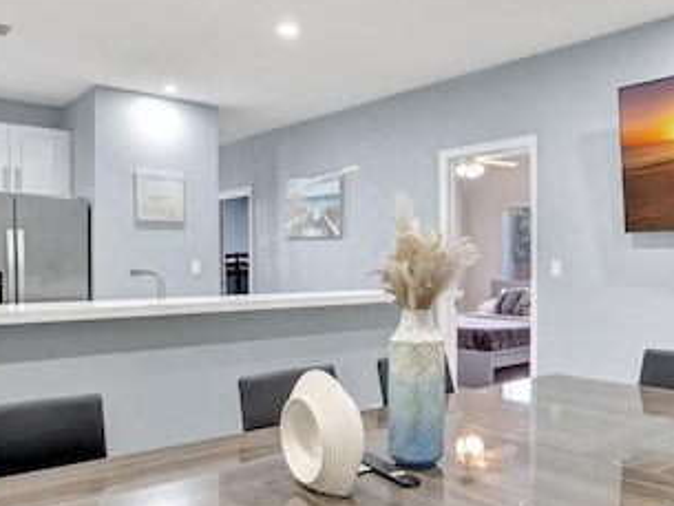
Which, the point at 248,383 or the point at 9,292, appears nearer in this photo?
the point at 248,383

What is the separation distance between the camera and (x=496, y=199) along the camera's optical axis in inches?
329

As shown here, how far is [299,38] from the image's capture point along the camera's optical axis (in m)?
3.90

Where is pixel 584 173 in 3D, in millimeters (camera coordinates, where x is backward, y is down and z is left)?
(-3873, -497, -1559)

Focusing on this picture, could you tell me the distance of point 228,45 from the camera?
403 cm

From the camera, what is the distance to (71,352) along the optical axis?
99.6 inches

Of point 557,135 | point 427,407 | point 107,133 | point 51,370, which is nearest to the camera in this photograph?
point 427,407

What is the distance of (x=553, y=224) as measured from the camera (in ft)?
13.3

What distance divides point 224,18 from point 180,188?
192 cm

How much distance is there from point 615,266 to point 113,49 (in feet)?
11.0

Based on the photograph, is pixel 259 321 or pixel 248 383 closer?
pixel 248 383

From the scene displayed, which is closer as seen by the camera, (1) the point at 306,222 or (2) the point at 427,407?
(2) the point at 427,407

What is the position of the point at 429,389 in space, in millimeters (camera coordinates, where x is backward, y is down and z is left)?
(-1423, 310, -214)

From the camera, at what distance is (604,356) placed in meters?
3.74

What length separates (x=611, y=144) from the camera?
12.3 feet

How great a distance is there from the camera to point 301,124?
20.9 feet

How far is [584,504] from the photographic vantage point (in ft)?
4.02

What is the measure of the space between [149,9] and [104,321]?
69.3 inches

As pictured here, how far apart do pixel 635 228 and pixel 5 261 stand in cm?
411

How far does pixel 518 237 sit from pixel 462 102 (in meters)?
3.76

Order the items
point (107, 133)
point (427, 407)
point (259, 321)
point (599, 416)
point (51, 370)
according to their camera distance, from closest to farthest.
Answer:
point (427, 407), point (599, 416), point (51, 370), point (259, 321), point (107, 133)

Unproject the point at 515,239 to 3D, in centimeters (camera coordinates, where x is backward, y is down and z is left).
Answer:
(-809, -17, -234)

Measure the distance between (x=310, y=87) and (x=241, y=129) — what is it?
1652mm
